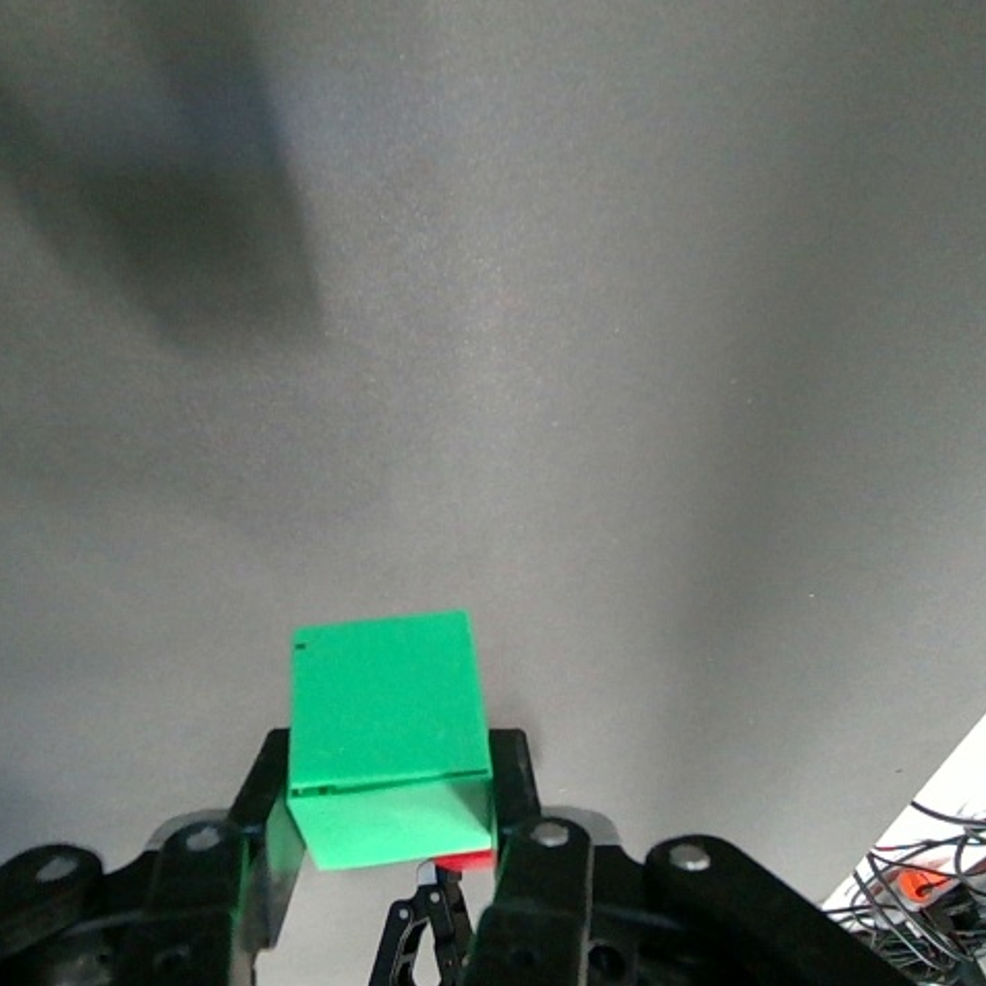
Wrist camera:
Q: Is the green cube more than 60 mm in width?
A: No
